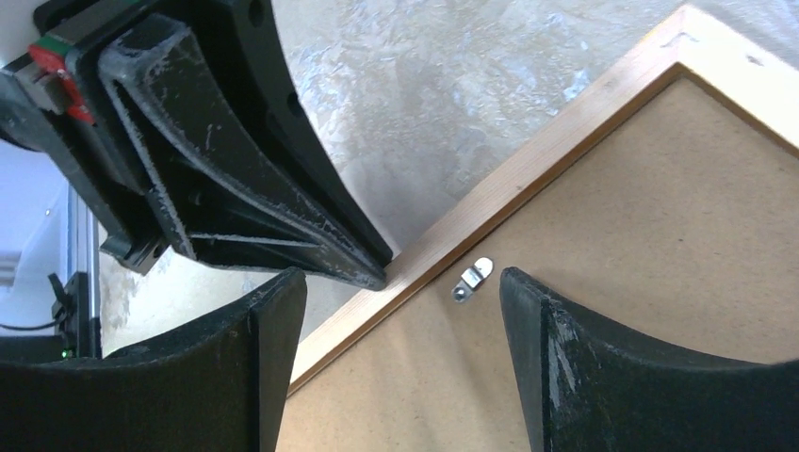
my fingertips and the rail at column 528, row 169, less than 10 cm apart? yes
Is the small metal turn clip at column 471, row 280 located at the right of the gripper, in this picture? yes
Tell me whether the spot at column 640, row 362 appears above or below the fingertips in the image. below
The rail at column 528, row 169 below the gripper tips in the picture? no
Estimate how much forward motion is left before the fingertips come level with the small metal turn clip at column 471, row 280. ~0.7 cm
